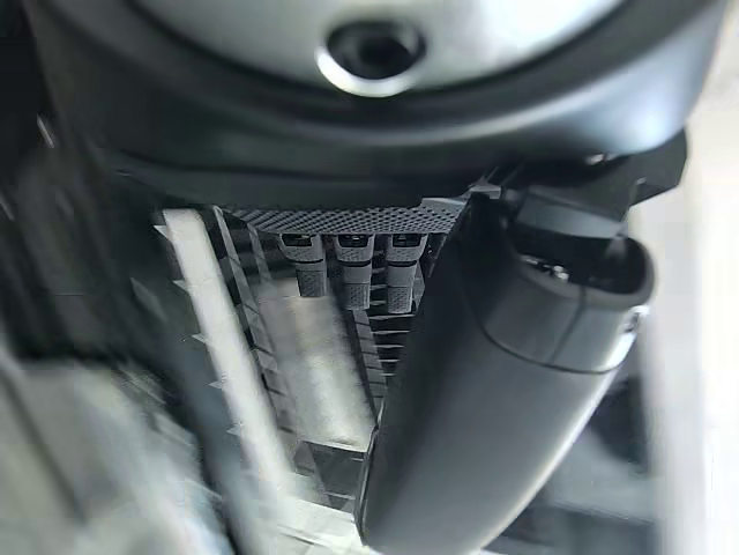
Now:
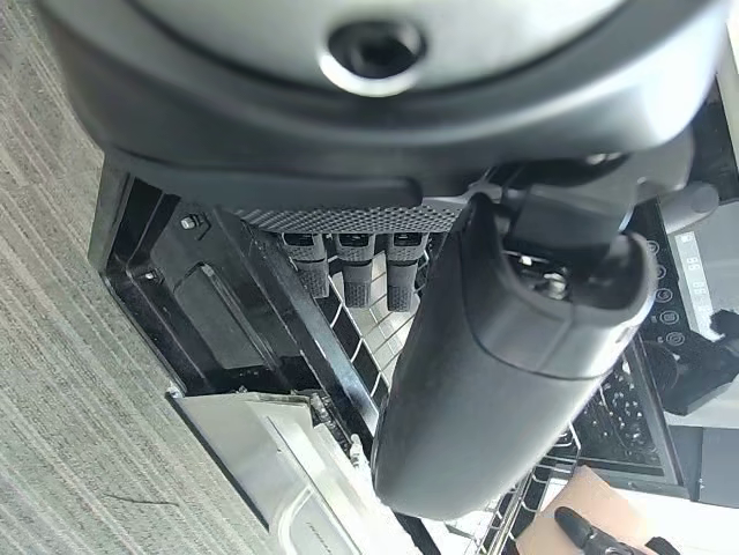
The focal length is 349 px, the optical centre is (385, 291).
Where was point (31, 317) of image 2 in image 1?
out of view
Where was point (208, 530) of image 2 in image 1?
out of view
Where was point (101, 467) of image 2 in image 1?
out of view
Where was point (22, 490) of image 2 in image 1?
out of view
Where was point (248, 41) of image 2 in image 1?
on the gripper
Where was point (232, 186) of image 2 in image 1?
on the gripper
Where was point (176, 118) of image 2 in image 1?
on the gripper
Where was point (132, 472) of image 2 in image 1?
out of view
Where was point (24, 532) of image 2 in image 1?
out of view
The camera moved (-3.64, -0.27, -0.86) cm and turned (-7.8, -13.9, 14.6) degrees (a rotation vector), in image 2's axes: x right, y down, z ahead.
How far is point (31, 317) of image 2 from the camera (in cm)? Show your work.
In image 1: out of view, so can't triangulate
Depth by eye ≈ 50.1 cm
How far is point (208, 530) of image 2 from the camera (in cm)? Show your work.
In image 1: out of view, so can't triangulate
Depth by eye ≈ 60.2 cm
